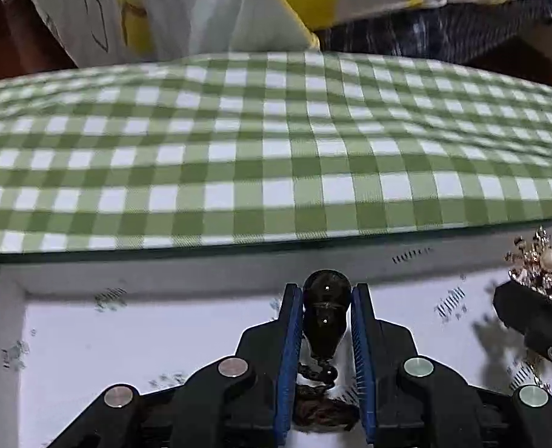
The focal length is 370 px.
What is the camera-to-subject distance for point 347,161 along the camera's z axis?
18.5 cm

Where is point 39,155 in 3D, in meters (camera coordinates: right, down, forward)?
(-0.149, -0.039, 0.195)

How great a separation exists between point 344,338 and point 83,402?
0.111 meters

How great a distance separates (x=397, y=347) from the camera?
86 mm

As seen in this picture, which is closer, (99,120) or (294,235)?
(294,235)

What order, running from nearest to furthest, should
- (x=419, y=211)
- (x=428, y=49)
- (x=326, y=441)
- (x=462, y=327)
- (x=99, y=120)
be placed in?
(x=326, y=441), (x=462, y=327), (x=419, y=211), (x=99, y=120), (x=428, y=49)

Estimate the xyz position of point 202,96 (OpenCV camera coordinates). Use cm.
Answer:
(-5.1, -8.4, 23.7)

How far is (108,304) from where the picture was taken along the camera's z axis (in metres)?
0.147

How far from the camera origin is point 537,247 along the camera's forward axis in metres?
0.126

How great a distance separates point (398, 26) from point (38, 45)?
150.9cm

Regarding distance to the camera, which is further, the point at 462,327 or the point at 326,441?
the point at 462,327

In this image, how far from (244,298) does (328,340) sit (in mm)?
45

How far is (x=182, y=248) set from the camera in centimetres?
13.0

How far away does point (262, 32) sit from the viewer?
0.264 meters

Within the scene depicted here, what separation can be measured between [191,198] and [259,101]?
9.6cm

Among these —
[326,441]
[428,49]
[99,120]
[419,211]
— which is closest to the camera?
[326,441]

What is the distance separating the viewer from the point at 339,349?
0.466 feet

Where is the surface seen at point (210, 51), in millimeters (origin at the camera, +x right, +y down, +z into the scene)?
(-60, -147, 296)

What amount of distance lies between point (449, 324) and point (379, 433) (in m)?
0.098

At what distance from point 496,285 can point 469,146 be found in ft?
0.299

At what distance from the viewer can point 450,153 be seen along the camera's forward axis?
0.621ft

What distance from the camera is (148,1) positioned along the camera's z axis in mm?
350

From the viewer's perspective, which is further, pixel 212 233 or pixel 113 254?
pixel 212 233
